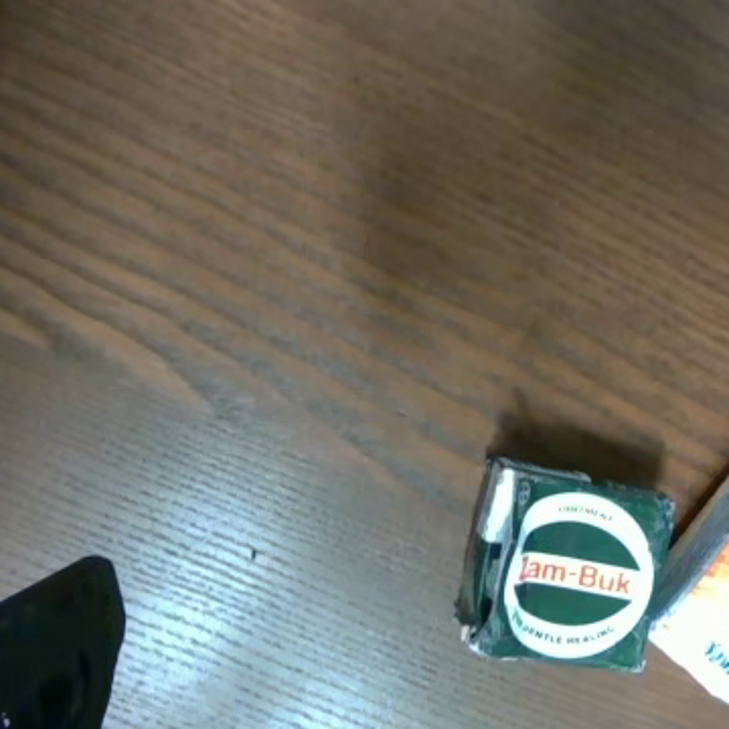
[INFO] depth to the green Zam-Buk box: 21 centimetres
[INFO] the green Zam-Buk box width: 6 centimetres
